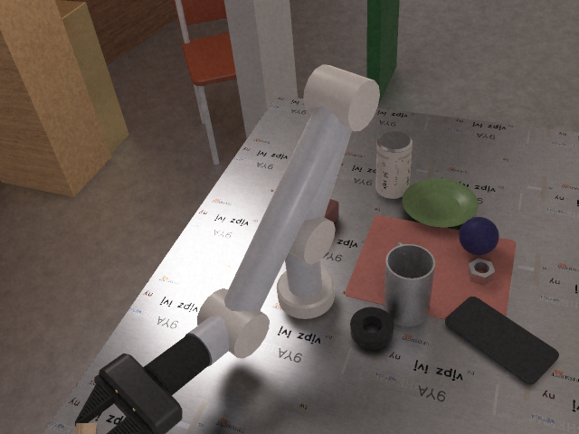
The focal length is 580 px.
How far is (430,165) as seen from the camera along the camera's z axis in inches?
48.23

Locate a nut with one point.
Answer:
[479,276]

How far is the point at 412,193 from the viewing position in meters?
1.144

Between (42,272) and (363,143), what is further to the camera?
(42,272)

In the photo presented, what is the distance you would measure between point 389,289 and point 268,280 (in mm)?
196

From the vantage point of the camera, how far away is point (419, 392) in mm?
844

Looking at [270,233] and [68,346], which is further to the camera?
[68,346]

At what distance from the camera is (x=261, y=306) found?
0.847m

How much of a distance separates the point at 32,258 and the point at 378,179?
1.840 meters

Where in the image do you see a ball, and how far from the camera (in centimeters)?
(479, 236), 98.3 centimeters

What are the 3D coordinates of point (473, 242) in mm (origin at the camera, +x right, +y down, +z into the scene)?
(313, 44, 989)

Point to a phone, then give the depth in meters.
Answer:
(502, 340), 0.886 meters

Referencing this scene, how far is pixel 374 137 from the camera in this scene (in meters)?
1.312

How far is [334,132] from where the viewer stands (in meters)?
0.801

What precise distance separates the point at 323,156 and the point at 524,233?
470mm

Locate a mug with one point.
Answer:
[408, 292]

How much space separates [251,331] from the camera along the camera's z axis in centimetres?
83.3

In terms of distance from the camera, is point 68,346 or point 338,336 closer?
point 338,336

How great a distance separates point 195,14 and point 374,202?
1926 mm

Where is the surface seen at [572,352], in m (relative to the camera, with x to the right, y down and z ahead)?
(0.424, 0.203, 0.872)

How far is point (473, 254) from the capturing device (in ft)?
3.336
